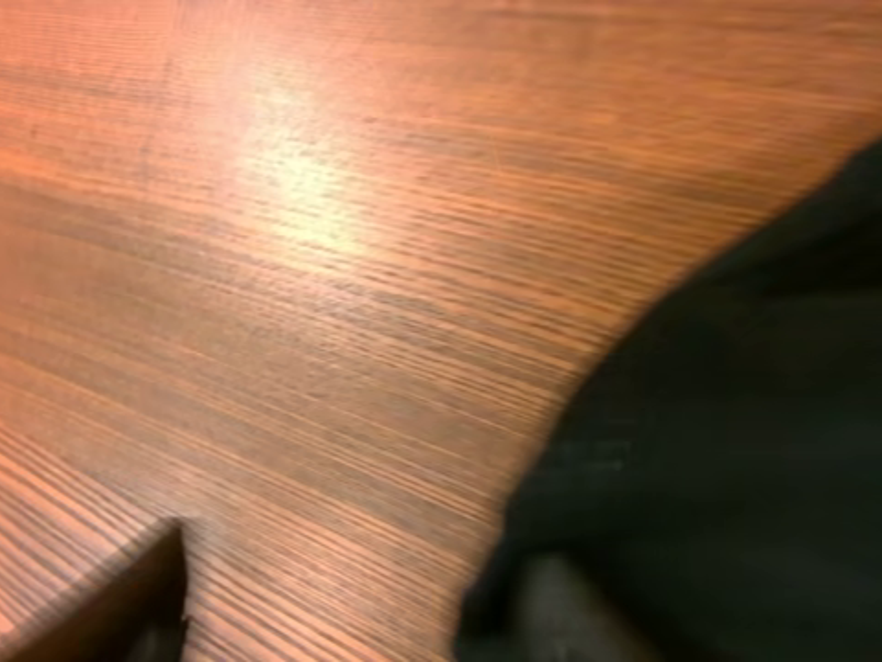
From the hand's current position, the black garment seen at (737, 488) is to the right.
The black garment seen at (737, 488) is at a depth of 0.169 metres.
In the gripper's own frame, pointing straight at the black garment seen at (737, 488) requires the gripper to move down.
